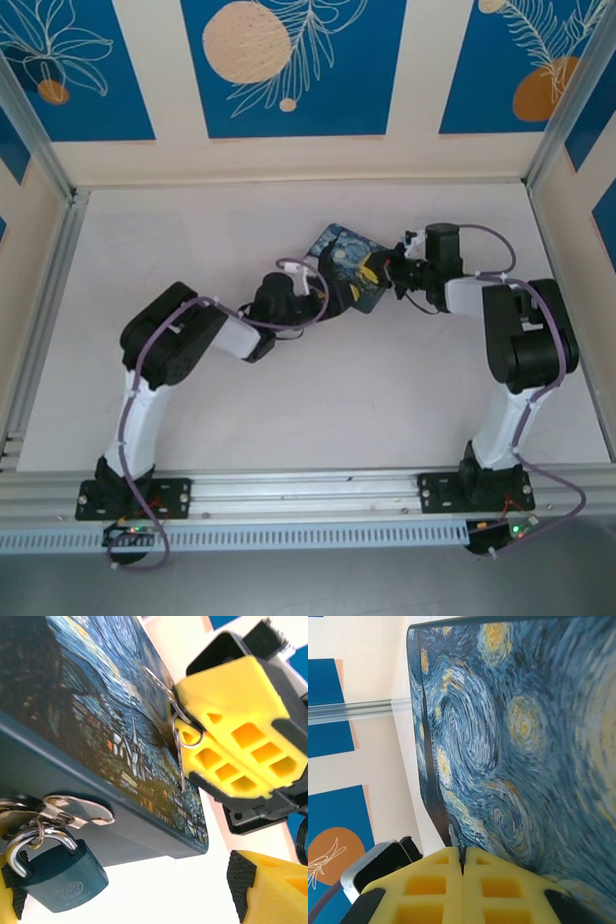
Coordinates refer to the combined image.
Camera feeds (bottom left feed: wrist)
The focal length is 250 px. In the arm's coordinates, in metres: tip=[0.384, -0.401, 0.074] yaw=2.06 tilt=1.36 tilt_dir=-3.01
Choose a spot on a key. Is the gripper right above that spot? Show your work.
Key: pixel (181, 769)
Going straight down, the gripper lands at: (127, 863)
Offset right in the image ~ 0.005 m
Offset up in the image ~ 0.038 m
Image right, in the arm's axes = (cos(yaw), sin(yaw)) = (cos(2.06), sin(2.06)) = (-0.470, 0.883)
Image up, in the arm's axes = (-sin(yaw), cos(yaw)) = (-0.883, -0.470)
Move = offset right * image right + offset up * image up = 0.005 * (-0.470, 0.883) + 0.038 * (-0.883, -0.470) = (-0.036, -0.013) m
Target = tip + move = (0.384, -0.401) + (-0.036, -0.013) = (0.348, -0.414) m
Distance to move = sqrt((-0.036)**2 + (-0.013)**2) = 0.038 m
Lined up (within 0.02 m)? 0.038 >= 0.02, so no
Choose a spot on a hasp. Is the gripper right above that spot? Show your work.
Hasp: pixel (69, 809)
Going straight down, the gripper lands at: (127, 863)
Offset right in the image ~ -0.041 m
Offset up in the image ~ 0.000 m
Image right, in the arm's axes = (cos(yaw), sin(yaw)) = (cos(2.06), sin(2.06)) = (-0.470, 0.883)
Image up, in the arm's axes = (-sin(yaw), cos(yaw)) = (-0.883, -0.470)
Move = offset right * image right + offset up * image up = -0.041 * (-0.470, 0.883) + 0.000 * (-0.883, -0.470) = (0.019, -0.036) m
Target = tip + move = (0.384, -0.401) + (0.019, -0.036) = (0.403, -0.437) m
Distance to move = sqrt(0.019**2 + (-0.036)**2) = 0.041 m
Lined up (within 0.02 m)? 0.041 >= 0.02, so no
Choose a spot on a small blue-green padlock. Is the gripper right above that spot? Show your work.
Small blue-green padlock: pixel (61, 872)
Going straight down, the gripper lands at: (127, 863)
Offset right in the image ~ -0.023 m
Offset up in the image ~ -0.008 m
Image right, in the arm's axes = (cos(yaw), sin(yaw)) = (cos(2.06), sin(2.06)) = (-0.470, 0.883)
Image up, in the arm's axes = (-sin(yaw), cos(yaw)) = (-0.883, -0.470)
Move = offset right * image right + offset up * image up = -0.023 * (-0.470, 0.883) + (-0.008) * (-0.883, -0.470) = (0.018, -0.017) m
Target = tip + move = (0.384, -0.401) + (0.018, -0.017) = (0.402, -0.418) m
Distance to move = sqrt(0.018**2 + (-0.017)**2) = 0.025 m
Lined up (within 0.02 m)? 0.025 >= 0.02, so no
